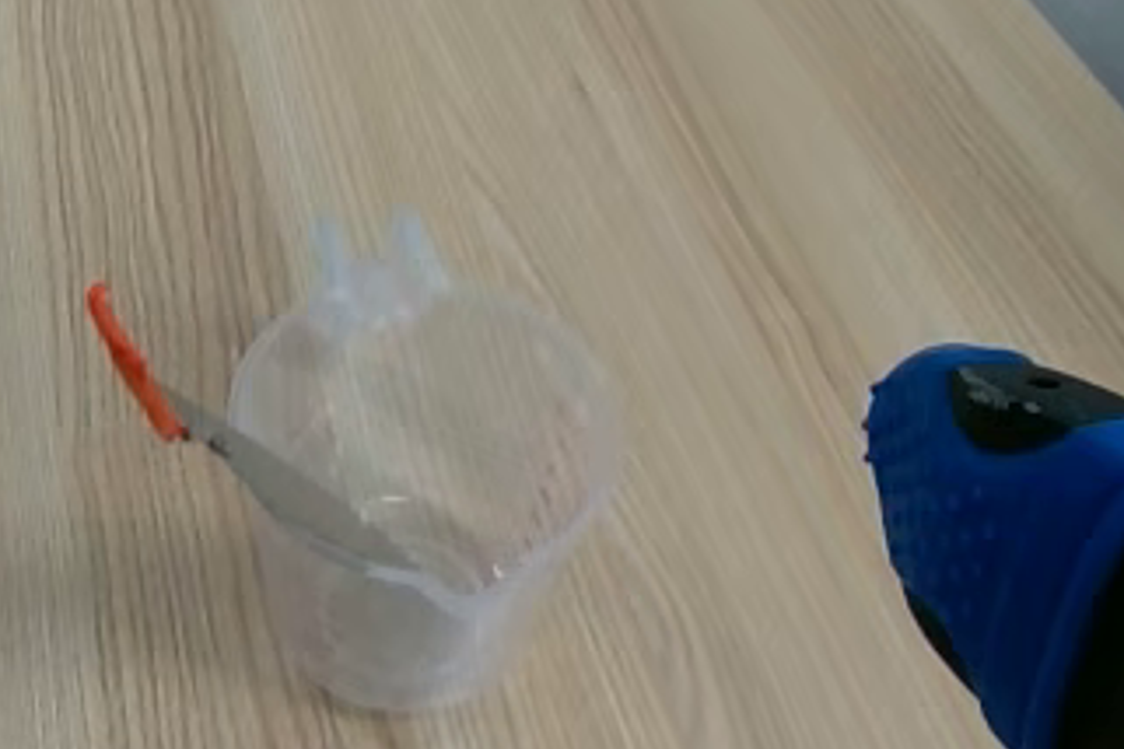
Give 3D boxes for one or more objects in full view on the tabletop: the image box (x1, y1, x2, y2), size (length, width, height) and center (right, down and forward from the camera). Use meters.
1. clear plastic cup: [228, 214, 620, 710]; [0.098, 0.094, 0.081]; [-0.044, 0.033, 0.364] m

